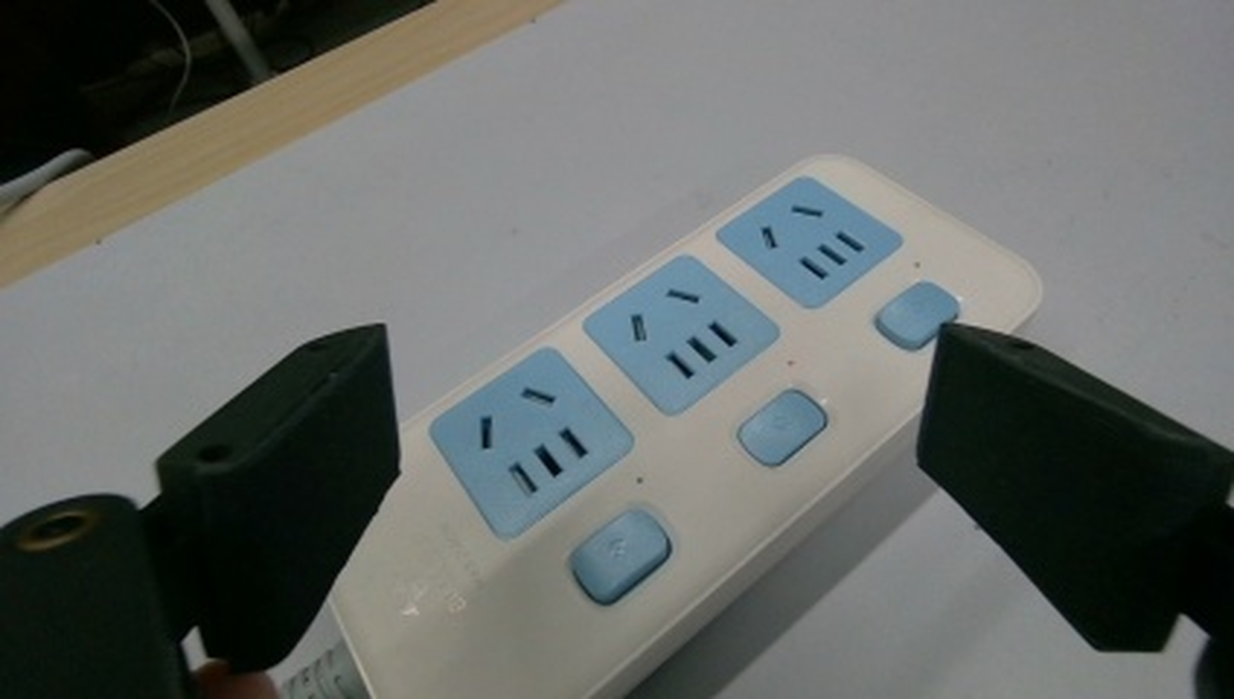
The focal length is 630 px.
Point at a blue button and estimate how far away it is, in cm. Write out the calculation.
Position in the image: (772, 435)
Edges: (765, 409), (799, 448)
Size in pixels = √((799 - 765)² + (448 - 409)²) = 52 px
Real size ≈ 1.0 cm
Depth = focal length × real size / size in pixels = 630 × 1.0 / 52 = 12.1 cm
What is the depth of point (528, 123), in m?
0.243
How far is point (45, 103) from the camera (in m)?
1.071
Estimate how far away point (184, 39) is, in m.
1.290
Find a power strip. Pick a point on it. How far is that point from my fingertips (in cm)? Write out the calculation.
Where the fingertips would meet: at (671, 392), depth ≈ 11.4 cm
Power strip: at (635, 458), depth ≈ 12.9 cm
Ahead = object depth - fingertip depth = 12.9 - 11.4 = 1.5 cm
Right of the fingertips ≈ -0.6 cm
Down from the fingertips ≈ 1.5 cm
Distance = √(ahead² + right² + down²) = √(1.5² + (-0.6)² + 1.5²) = 2.2 cm
